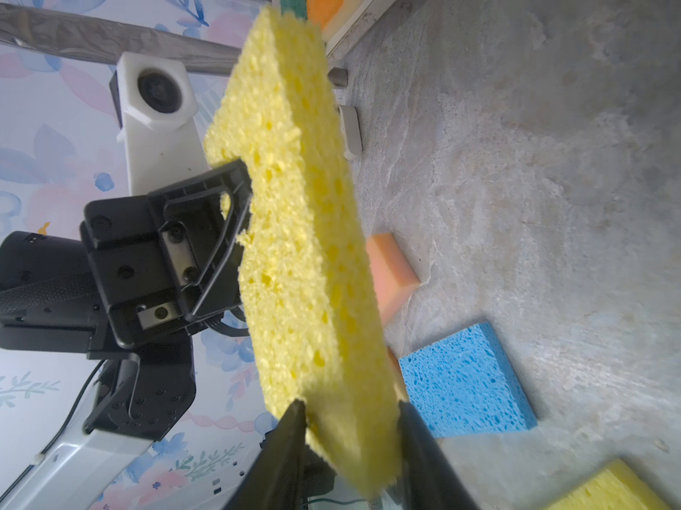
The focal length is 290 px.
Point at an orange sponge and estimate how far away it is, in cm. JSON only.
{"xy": [392, 273], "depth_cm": 29.6}
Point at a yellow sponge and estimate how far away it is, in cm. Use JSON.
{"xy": [304, 280], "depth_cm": 8.0}
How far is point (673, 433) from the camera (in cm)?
15.0
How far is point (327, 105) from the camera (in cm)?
7.4
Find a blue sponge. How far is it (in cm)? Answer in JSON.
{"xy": [466, 395], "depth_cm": 24.4}
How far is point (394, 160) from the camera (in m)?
0.315
